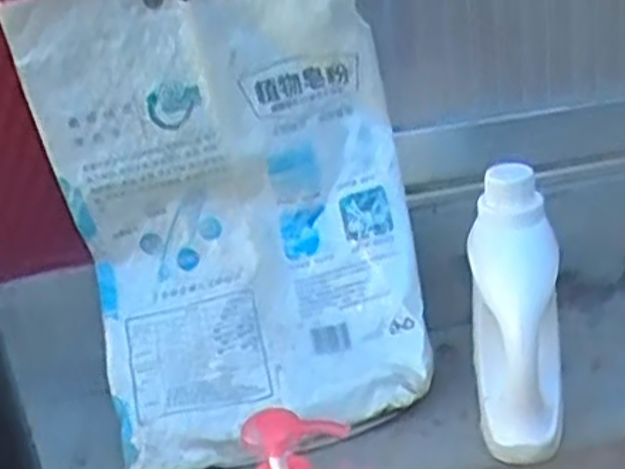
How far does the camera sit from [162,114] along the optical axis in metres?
0.987

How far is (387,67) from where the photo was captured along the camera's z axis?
3.393 feet

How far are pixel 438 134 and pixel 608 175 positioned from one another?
221 millimetres

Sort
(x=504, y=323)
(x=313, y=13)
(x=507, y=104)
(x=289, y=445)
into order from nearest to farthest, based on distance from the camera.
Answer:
(x=289, y=445)
(x=504, y=323)
(x=313, y=13)
(x=507, y=104)

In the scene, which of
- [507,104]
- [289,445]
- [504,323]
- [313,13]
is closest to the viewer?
[289,445]

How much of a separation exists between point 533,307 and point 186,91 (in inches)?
16.55

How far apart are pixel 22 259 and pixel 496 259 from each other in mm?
517

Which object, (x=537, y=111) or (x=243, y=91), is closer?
(x=243, y=91)

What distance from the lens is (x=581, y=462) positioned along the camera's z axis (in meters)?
0.898

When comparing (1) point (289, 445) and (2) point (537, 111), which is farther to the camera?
(2) point (537, 111)

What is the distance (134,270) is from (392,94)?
14.63 inches

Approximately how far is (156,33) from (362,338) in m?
0.382

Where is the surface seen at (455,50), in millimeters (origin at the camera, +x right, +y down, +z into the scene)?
(162, -208, 1042)

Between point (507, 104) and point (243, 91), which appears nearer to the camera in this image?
point (243, 91)

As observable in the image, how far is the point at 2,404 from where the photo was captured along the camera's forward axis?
0.687m

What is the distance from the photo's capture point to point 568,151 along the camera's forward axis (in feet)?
3.936

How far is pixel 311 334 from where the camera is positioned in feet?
3.295

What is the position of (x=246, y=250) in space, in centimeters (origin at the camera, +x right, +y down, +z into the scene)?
(-7.2, 1.8, 103.7)

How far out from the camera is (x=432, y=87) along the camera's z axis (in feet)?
3.612

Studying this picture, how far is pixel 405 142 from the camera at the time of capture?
1.205 meters

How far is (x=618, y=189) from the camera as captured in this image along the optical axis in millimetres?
1089

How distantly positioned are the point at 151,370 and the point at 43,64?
325mm

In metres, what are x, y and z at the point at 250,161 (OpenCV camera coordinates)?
(-0.066, -0.079, 1.013)
